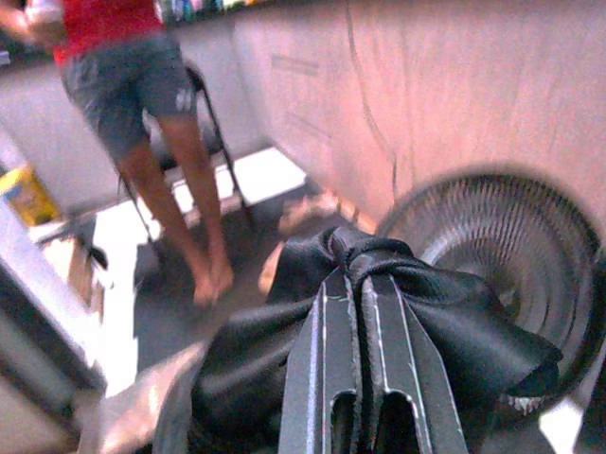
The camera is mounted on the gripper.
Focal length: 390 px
Input: is the point at (473, 100) behind the point at (387, 132) depth-wise
A) Yes
B) No
Output: B
Input: Depth reading at the point at (468, 94)?
A) 70.1 centimeters
B) 99.7 centimeters
Output: A
Input: Tell me which of the point at (353, 303) and the point at (432, 184) sits nearer to the lens.
A) the point at (353, 303)
B) the point at (432, 184)
Output: A
Input: Distance of the point at (387, 132) relative to the point at (49, 289)?
A) 199.4 centimeters
B) 404.3 centimeters
C) 819.5 centimeters
D) 98.4 centimeters
Output: D
Input: Please compute the straight-line distance between the point at (468, 94) and the point at (353, 303).
A) 32.9 centimeters
B) 72.2 centimeters
Output: B
Input: So how far away from us is the point at (175, 81) in this picture?
A) 56.1 centimeters
B) 111.5 centimeters
Output: B
Input: Depth reading at the point at (49, 289)?
A) 100.9 centimeters
B) 50.6 centimeters
Output: A
